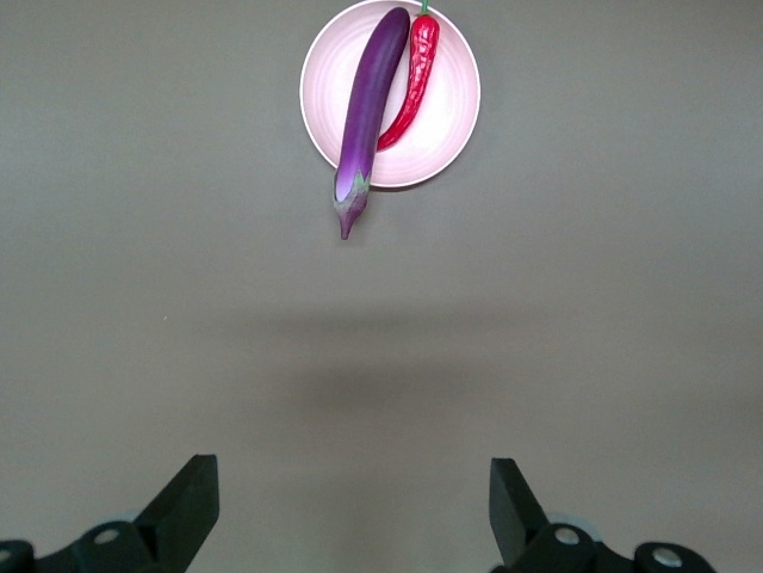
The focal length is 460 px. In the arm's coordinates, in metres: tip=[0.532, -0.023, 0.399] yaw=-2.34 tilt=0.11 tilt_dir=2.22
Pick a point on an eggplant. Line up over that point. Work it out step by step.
Eggplant: pixel (367, 108)
Going straight down, the gripper lands at: (382, 276)
Error right in the image ≈ -0.010 m
Error up in the image ≈ 0.185 m
Image right, in the arm's axes = (cos(yaw), sin(yaw)) = (cos(-2.34), sin(-2.34)) = (-0.696, -0.718)
Image up, in the arm's axes = (-sin(yaw), cos(yaw)) = (0.718, -0.696)
Move = error right × image right + error up × image up = -0.010 × (-0.696, -0.718) + 0.185 × (0.718, -0.696) = (0.140, -0.122) m
Target = tip + move = (0.532, -0.023) + (0.140, -0.122) = (0.672, -0.145) m
Distance to move = √(0.140² + (-0.122)²) = 0.186 m
Lined up before the move (within 0.02 m)? 0.186 ≥ 0.02, so no
